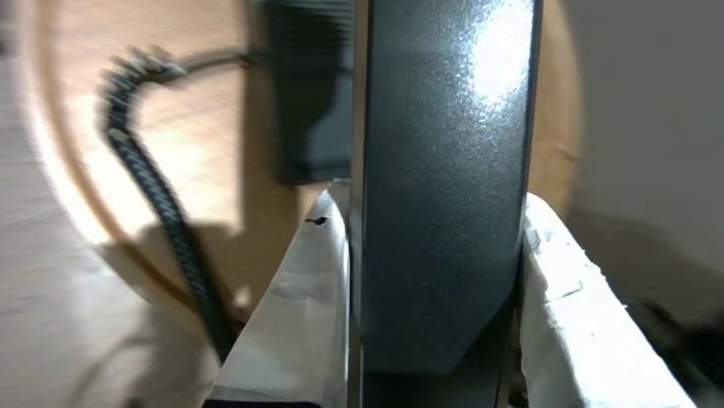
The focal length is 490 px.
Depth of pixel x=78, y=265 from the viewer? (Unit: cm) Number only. 31.5
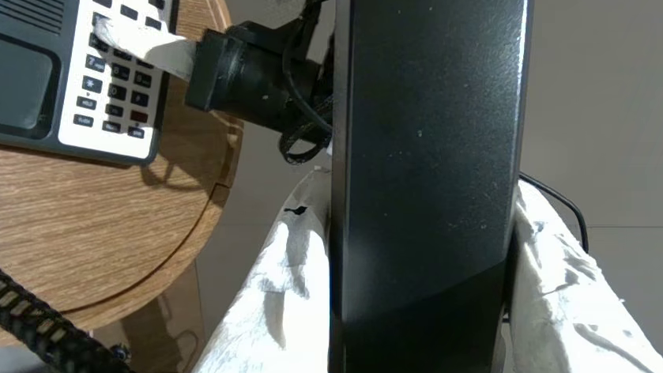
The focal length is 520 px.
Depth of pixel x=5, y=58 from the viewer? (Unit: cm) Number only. 35.1
